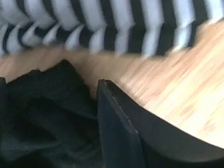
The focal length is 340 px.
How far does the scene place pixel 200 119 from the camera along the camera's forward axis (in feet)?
0.540

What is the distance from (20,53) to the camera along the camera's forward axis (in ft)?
0.532

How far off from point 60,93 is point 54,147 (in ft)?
0.116

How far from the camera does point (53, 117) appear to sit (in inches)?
6.53

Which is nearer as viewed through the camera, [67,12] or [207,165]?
[207,165]

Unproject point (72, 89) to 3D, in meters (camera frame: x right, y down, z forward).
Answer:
(-0.018, 0.003, 0.158)

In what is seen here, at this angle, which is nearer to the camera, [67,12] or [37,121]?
[67,12]

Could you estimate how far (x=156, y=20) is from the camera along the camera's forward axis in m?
0.127

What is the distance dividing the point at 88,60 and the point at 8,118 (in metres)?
0.051

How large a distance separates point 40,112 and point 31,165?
0.136 feet

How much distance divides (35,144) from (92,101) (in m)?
0.039

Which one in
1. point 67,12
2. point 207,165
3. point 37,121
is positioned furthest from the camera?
point 37,121

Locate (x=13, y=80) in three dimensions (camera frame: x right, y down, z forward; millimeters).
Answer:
(-51, -2, 171)

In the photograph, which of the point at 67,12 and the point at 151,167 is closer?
the point at 151,167

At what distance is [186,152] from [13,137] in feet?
0.380

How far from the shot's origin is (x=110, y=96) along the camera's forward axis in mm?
124

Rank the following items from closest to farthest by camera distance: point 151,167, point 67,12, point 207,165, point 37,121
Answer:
point 207,165 < point 151,167 < point 67,12 < point 37,121

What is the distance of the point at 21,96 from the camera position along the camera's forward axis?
6.34 inches

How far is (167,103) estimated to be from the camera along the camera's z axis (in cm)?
16.3

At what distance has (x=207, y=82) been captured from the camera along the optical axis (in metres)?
0.155

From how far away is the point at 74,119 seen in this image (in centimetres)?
16.7

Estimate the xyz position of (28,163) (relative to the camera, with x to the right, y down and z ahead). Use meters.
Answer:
(-0.047, 0.044, 0.188)

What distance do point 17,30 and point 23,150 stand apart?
0.231 feet
